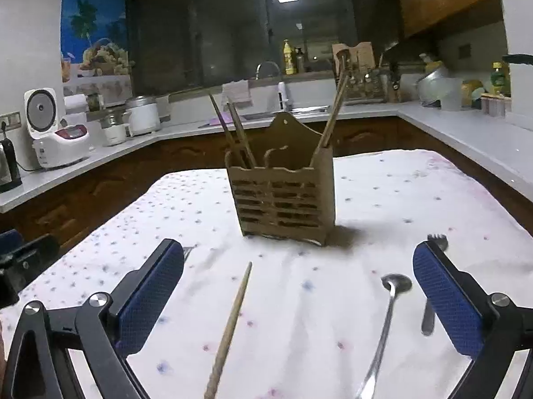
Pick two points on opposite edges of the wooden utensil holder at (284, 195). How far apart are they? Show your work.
Actual size ≈ 18.8 cm
Edge pixels: (276, 115), (282, 237)
Size in pixels = √((282 − 276)² + (237 − 115)²) = 122 px
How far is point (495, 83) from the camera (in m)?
1.002
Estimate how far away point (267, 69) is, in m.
2.037
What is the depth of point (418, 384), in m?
0.148
